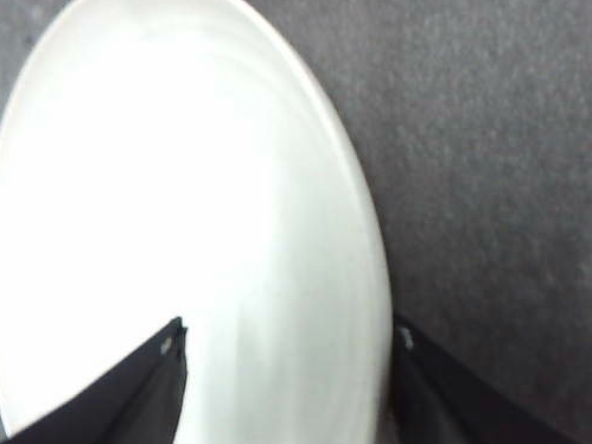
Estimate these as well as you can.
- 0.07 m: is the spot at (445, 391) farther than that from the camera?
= Yes
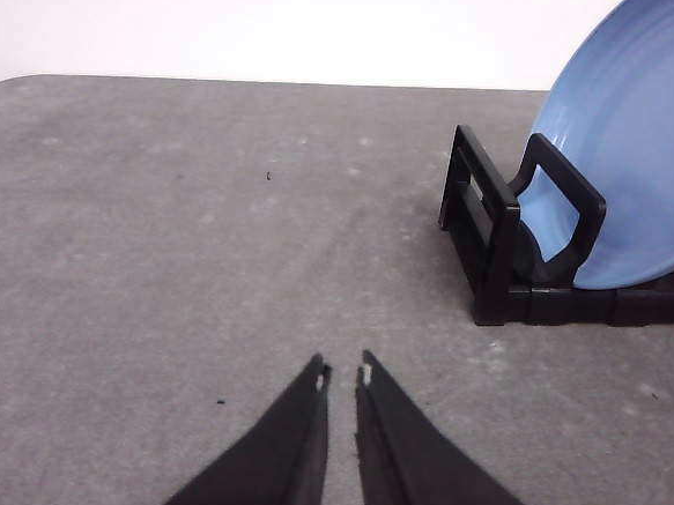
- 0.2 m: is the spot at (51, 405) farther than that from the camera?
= Yes
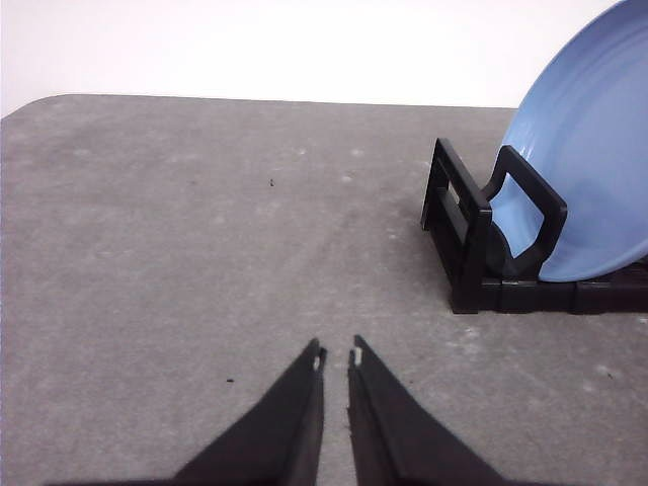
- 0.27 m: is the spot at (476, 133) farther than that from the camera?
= Yes
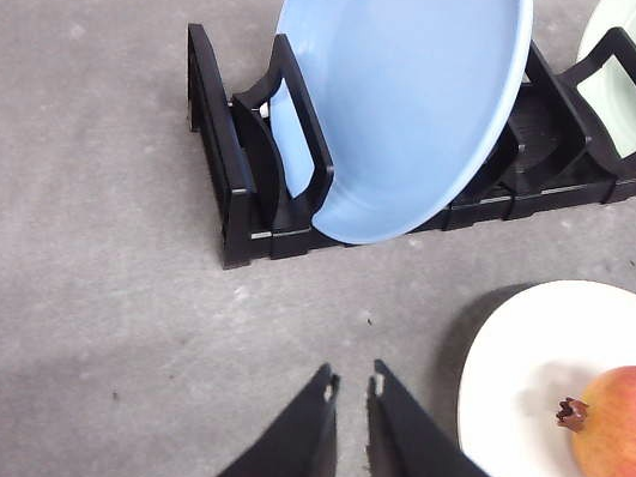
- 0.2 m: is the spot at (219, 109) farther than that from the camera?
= Yes
